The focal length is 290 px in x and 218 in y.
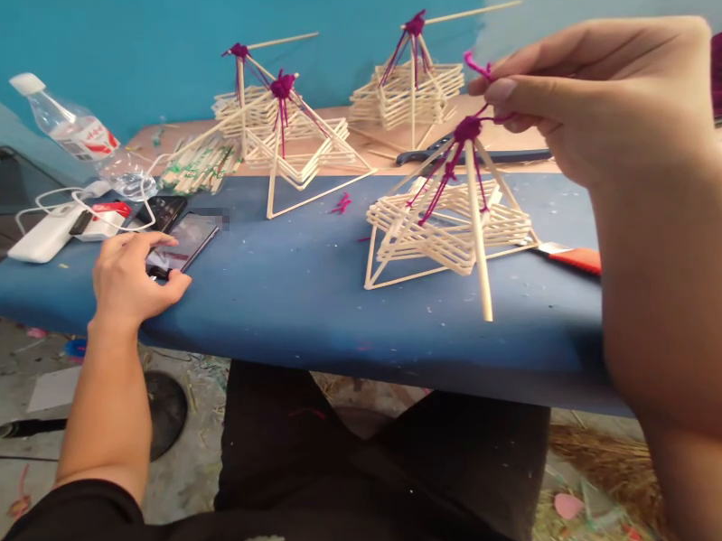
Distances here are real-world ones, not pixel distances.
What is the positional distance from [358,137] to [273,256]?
14.03 inches

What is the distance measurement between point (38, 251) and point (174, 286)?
0.311 m

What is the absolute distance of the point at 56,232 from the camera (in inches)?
14.83

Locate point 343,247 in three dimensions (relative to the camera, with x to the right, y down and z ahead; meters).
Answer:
(-0.024, -0.037, 0.371)

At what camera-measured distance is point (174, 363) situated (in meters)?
1.052

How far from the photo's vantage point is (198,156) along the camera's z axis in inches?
19.25

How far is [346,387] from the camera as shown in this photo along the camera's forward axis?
3.401 ft

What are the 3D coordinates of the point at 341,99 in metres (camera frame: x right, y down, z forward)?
(-0.045, -0.457, 0.604)

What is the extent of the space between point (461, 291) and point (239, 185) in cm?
39.5

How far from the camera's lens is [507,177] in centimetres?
45.2

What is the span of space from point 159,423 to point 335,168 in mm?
1242

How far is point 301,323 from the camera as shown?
1.018ft

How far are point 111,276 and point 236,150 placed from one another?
16.02 inches

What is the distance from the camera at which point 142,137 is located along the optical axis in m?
0.596

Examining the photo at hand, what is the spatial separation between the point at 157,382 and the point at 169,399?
0.103 metres

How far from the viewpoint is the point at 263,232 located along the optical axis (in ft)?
1.289

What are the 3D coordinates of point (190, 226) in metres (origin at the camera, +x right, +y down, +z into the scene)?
(-0.377, -0.130, 0.577)

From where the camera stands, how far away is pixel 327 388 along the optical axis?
1.025 metres
